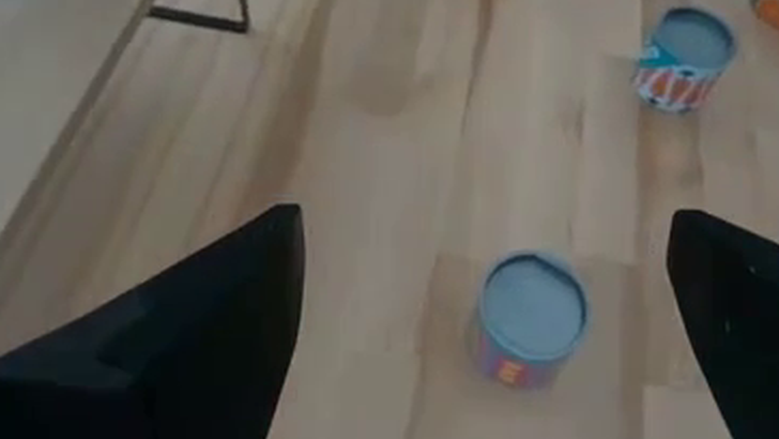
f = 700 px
1. Checking alignment with the grey-topped can: does the arm go left or right?
right
2. In the gripper frame, how far must I translate up or down so I'm aligned with the grey-topped can?
7.2 inches down
3. What's the depth of the grey-topped can in this frame?
15.5 inches
